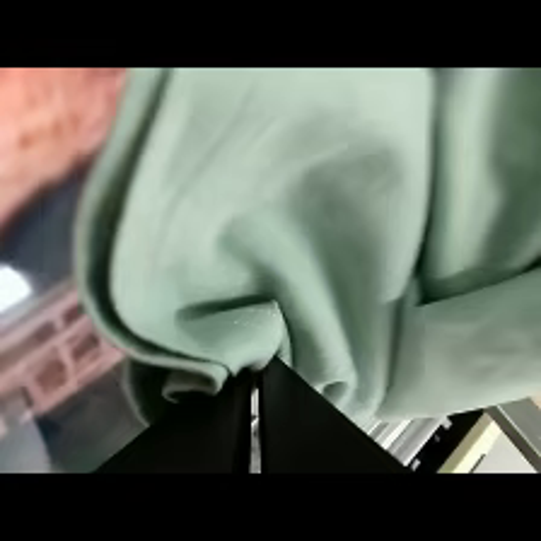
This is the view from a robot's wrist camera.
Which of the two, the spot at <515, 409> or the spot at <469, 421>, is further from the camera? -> the spot at <469, 421>
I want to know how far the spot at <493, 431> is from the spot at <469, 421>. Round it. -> about 3 in
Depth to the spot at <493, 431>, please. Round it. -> about 33 in
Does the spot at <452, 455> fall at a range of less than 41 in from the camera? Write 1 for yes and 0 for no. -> 1
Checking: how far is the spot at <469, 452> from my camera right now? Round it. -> about 31 in
